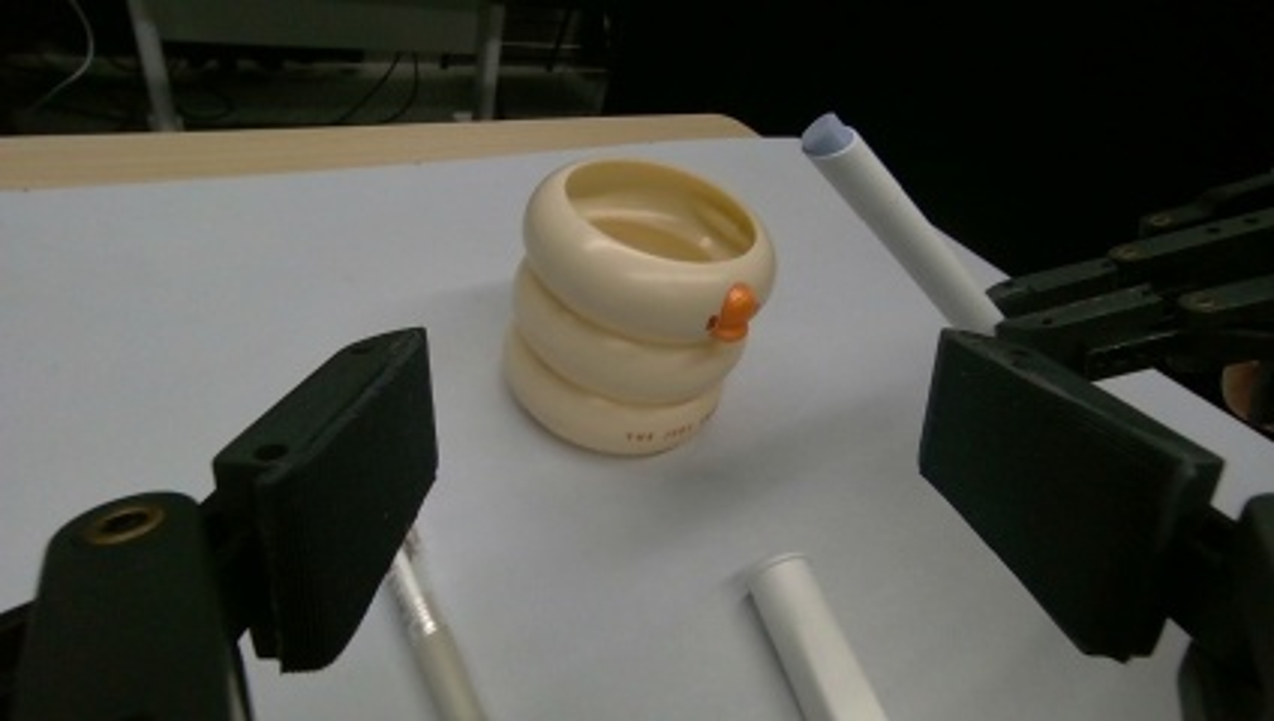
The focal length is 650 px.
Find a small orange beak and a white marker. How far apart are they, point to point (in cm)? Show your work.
Small orange beak: at (728, 322), depth: about 23.8 cm
White marker: at (833, 692), depth: about 21.1 cm
Gap across the image: about 12.5 cm
Depth gap = 23.8 - 21.1 = 2.7 cm
Distance = sqrt(gap across the image^2 + depth gap^2) = sqrt(12.5^2 + 2.7^2) = 12.8 cm
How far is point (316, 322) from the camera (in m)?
0.303
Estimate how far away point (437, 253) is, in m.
0.365
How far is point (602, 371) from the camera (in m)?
0.250
